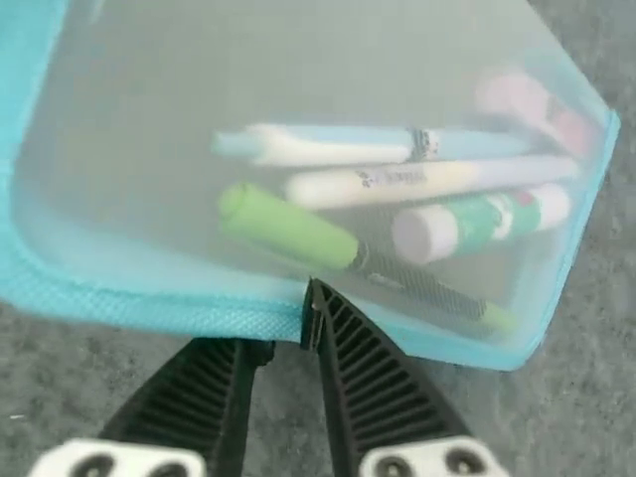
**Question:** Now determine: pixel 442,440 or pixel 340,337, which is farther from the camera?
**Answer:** Pixel 340,337.

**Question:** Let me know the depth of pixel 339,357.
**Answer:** 10.0 centimetres.

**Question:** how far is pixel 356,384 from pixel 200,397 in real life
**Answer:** 3.2 centimetres.

